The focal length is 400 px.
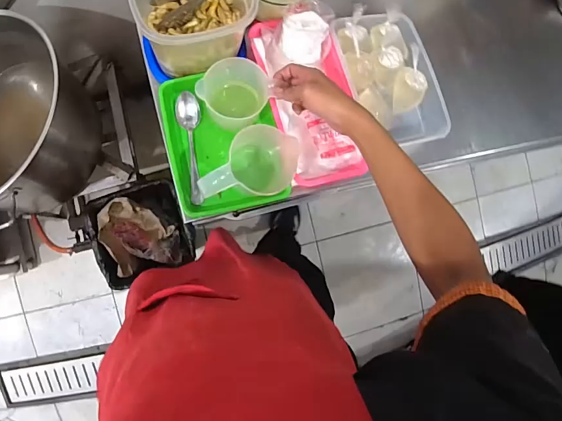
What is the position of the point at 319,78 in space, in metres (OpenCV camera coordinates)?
(0.055, -0.176, 0.515)

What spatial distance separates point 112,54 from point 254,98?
0.69 meters

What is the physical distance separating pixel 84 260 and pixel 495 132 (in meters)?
1.43

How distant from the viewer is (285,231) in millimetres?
1380

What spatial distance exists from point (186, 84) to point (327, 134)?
0.24 meters

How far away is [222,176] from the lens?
0.55 metres

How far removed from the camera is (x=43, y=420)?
50.49 inches

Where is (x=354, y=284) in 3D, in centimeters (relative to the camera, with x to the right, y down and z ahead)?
(30.6, 29.5, 160.6)

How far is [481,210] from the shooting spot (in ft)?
5.61

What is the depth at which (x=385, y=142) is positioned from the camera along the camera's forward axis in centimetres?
47.7

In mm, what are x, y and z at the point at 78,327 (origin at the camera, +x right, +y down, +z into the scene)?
(-794, 461, 1388)

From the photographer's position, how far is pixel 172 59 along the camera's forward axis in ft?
1.81

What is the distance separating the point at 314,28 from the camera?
56.6cm

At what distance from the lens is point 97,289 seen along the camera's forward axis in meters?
1.43

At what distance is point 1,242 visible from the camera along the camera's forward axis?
118.7 centimetres
